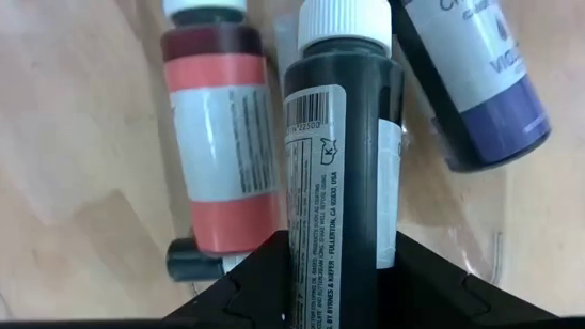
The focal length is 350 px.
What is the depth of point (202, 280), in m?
0.155
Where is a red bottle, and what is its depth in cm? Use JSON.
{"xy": [221, 150], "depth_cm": 12.3}
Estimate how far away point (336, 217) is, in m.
0.086
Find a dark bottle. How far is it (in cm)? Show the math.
Pixel: (340, 192)
Edge pixels: (287, 181), (398, 181)
Apparent size = 398 − 287 = 111 px
Actual size ≈ 2.9 cm
Distance from the camera = focal length × actual size / apparent size = 350 × 2.9 / 111 = 9.1 cm
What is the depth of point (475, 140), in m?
0.117
